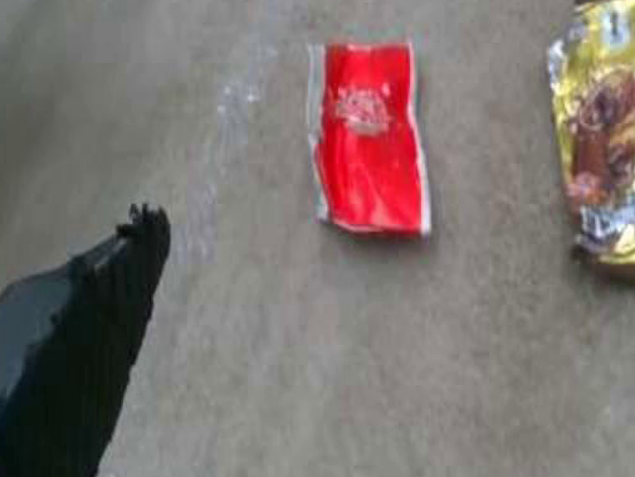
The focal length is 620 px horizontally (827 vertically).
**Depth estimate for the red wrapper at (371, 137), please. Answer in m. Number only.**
0.460

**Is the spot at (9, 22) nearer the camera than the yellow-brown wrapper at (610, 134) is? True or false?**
false

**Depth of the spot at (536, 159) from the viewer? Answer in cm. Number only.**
44.9

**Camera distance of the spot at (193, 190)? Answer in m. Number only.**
0.551

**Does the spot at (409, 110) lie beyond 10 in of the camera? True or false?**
true

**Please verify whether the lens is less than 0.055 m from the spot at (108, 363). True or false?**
false

